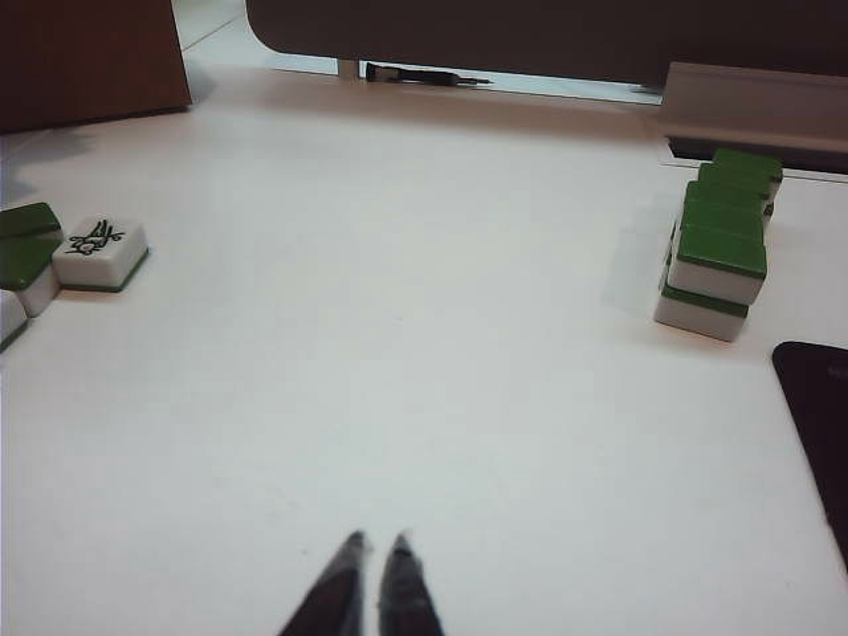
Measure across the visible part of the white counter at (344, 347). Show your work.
True size ≈ 38.7 cm
Opposite edges: (13, 347), (770, 347)
Size in pixels = 770 - 13 = 757 px
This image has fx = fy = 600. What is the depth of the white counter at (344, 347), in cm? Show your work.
Distance = focal length * true size / size in pixels = 600 * 38.7 / 757 = 30.7 cm
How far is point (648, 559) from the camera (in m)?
0.223
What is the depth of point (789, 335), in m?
0.334
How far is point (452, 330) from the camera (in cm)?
32.2
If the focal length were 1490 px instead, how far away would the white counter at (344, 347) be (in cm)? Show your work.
Distance = focal length * true size / size in pixels = 1490 * 38.7 / 757 = 76.2 cm
